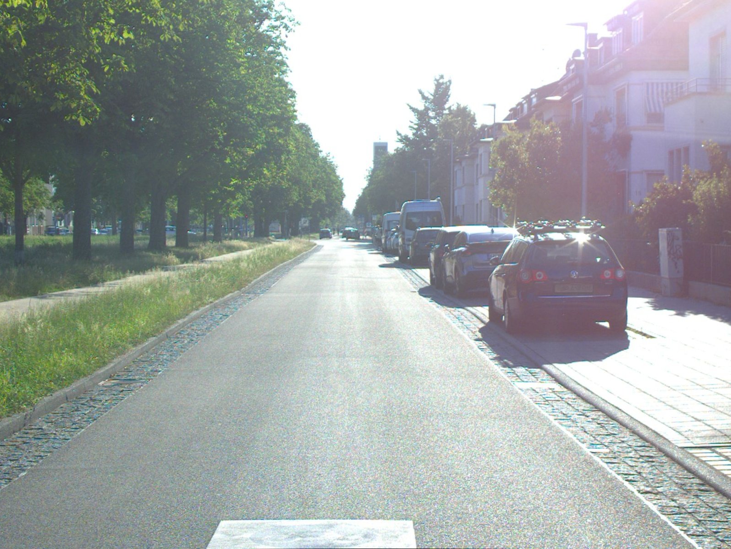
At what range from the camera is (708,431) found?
12259 mm

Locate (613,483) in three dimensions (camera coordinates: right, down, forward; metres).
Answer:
(1.56, 1.30, 9.83)

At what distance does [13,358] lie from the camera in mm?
16027

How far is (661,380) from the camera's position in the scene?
641 inches

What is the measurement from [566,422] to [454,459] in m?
2.68

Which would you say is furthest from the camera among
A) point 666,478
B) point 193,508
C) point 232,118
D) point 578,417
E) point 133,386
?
point 232,118

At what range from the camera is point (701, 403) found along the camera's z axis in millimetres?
14232

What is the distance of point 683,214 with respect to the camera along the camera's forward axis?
3268 cm

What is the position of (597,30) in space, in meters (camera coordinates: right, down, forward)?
(6.51, -6.78, 43.77)

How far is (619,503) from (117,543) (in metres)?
3.02

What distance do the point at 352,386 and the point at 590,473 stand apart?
5.84 meters

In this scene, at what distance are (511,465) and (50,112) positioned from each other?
96.9 feet

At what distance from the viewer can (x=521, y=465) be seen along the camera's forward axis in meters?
10.6

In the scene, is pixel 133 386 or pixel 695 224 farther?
pixel 695 224

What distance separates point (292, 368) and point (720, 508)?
911cm

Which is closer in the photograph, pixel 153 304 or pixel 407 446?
pixel 407 446

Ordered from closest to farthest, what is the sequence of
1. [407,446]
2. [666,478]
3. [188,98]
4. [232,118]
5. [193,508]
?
[193,508] < [666,478] < [407,446] < [188,98] < [232,118]

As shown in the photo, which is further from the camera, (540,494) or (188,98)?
(188,98)

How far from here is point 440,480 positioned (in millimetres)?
9812

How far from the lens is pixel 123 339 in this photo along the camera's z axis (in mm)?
19880

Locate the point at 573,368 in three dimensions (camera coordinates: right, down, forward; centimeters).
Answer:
(238, 108, 1793)

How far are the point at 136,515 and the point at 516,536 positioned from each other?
2135 mm

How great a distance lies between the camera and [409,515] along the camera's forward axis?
8.56 meters
